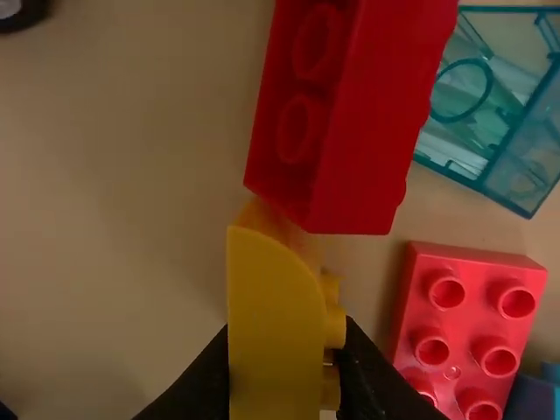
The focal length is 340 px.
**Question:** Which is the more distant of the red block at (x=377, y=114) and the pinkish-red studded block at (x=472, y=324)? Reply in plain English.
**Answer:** I think the pinkish-red studded block.

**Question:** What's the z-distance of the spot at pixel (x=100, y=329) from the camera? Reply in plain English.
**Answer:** About 11.3 centimeters.

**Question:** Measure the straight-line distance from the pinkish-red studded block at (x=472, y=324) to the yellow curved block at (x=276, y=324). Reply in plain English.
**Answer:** 5.3 centimeters

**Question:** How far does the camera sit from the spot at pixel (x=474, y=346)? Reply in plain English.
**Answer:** I'd estimate 8.6 centimeters.

